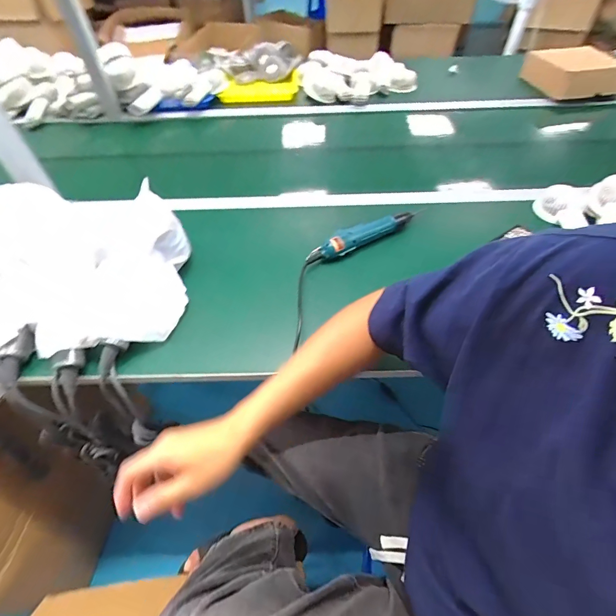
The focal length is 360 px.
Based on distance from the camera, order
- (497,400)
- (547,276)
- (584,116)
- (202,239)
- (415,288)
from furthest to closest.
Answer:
(584,116) → (202,239) → (415,288) → (497,400) → (547,276)

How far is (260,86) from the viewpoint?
1114 mm

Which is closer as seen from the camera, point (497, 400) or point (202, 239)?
point (497, 400)

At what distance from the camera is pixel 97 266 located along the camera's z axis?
1.937 feet

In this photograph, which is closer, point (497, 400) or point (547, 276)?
point (547, 276)

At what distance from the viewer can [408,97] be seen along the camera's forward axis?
1.102 m

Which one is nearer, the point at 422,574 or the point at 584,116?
the point at 422,574

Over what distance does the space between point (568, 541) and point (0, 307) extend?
733mm

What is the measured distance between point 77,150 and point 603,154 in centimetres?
141.4

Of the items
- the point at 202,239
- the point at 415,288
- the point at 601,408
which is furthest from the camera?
the point at 202,239

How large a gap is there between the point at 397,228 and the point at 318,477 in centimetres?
47.8

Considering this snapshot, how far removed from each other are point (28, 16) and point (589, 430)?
9.811ft

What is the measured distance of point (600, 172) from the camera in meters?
0.916

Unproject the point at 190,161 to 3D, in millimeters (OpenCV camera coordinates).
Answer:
(-335, -417, 1026)

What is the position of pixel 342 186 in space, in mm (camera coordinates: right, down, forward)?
(99, -343, 1020)

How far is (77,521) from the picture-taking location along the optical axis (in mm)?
875

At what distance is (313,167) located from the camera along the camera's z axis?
957 mm

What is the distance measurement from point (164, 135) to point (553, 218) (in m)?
1.031

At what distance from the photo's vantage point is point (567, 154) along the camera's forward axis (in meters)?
0.889

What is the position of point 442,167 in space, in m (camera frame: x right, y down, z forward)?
(0.351, -0.366, 0.938)

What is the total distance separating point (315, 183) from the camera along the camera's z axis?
101.4cm

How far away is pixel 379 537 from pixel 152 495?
1.126ft

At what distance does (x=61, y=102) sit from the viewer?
100.6 centimetres
